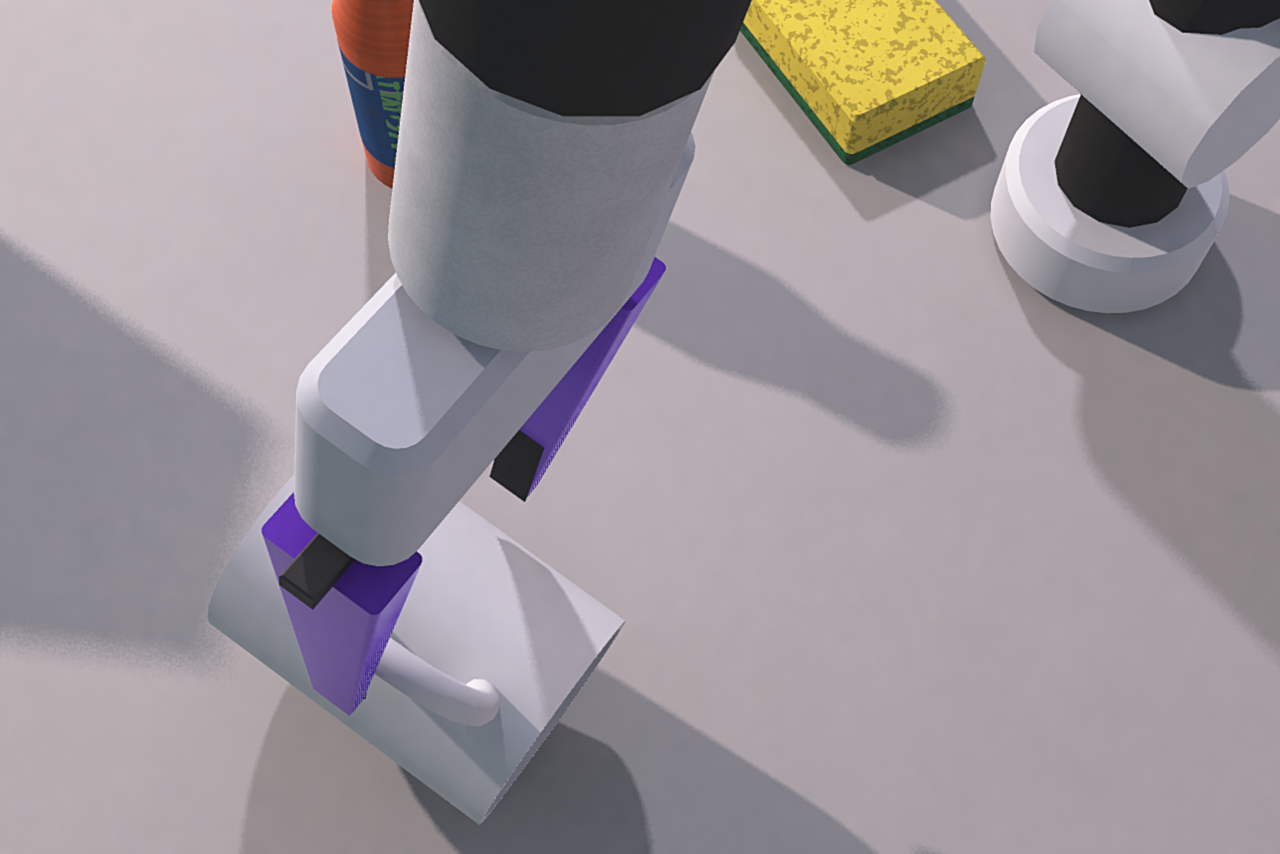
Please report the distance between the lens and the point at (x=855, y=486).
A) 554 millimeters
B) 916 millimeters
A)

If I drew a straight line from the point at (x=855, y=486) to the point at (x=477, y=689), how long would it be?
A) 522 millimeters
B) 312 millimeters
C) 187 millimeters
C)

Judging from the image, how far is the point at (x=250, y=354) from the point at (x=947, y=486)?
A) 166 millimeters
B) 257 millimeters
B)

